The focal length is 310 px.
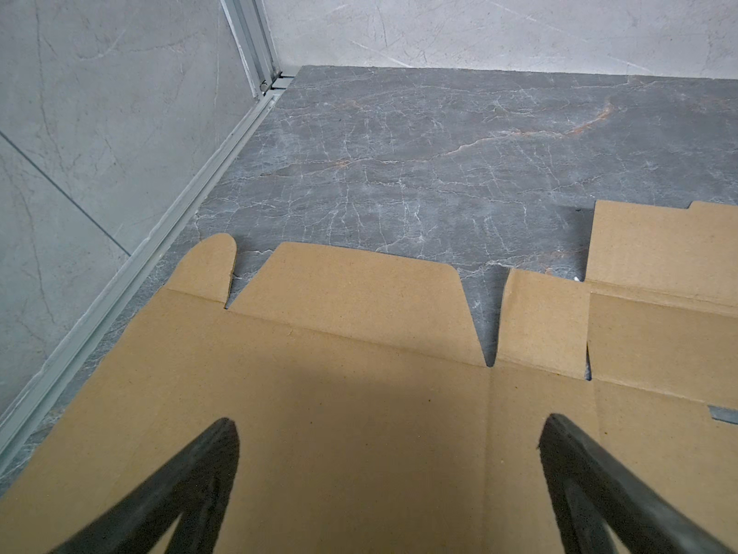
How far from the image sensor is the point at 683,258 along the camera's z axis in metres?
0.173

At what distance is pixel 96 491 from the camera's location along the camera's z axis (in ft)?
0.509

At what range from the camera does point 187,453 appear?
0.088 metres

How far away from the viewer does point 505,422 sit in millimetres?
147

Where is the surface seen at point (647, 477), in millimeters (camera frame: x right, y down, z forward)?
(120, 80, 129)

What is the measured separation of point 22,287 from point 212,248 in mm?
125

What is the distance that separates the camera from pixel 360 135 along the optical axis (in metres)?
0.290

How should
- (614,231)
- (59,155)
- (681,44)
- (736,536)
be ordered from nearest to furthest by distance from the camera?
(736,536), (614,231), (59,155), (681,44)

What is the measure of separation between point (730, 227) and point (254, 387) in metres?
0.288

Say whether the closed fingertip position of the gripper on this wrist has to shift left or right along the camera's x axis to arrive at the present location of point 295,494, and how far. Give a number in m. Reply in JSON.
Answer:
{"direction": "left", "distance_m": 0.037}

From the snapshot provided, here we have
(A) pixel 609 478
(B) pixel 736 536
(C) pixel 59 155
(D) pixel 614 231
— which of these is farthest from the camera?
(C) pixel 59 155

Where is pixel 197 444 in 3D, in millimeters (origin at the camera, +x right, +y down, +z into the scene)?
(-46, 42, 90)

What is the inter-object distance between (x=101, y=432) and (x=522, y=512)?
0.203 m

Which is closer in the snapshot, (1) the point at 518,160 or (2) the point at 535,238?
(2) the point at 535,238

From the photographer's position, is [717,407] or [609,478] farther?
[717,407]

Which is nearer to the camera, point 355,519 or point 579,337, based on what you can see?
point 355,519

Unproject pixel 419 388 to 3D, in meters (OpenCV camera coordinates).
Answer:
(0.027, 0.053, 0.161)

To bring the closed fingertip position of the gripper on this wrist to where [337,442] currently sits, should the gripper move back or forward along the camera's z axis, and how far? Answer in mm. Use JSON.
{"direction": "forward", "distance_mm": 57}

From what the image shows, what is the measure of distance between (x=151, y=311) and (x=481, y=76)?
0.370 meters

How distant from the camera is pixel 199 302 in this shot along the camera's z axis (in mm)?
205

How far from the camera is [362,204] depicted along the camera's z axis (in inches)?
9.38

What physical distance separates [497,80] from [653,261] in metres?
0.244

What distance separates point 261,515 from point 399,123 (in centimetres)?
29.2

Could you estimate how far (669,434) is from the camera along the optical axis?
0.136 metres

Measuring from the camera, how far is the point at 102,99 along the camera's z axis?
254 millimetres

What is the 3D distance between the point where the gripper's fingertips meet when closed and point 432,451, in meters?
0.062

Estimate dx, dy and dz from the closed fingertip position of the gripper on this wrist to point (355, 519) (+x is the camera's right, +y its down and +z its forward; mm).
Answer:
(-11, 49, 40)
